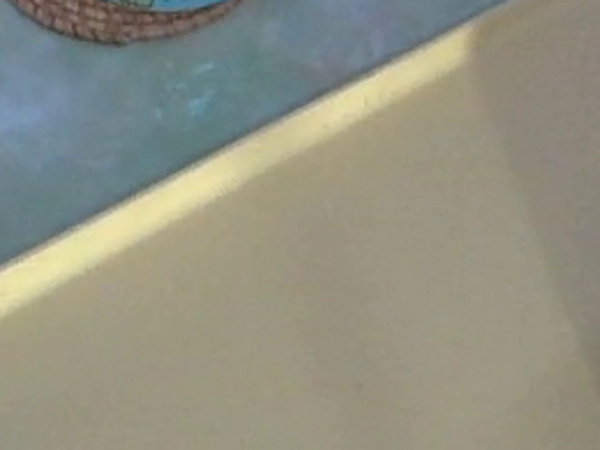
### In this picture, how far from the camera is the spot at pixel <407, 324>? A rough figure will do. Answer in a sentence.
The photo places the spot at pixel <407, 324> at a depth of 27 centimetres.

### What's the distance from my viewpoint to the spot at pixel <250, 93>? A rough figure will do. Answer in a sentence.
Measured from the camera, the spot at pixel <250, 93> is 31 centimetres away.

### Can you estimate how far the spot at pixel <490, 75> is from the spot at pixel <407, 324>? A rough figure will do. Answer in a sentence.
In the real scene, the spot at pixel <407, 324> and the spot at pixel <490, 75> are separated by 11 centimetres, point to point.

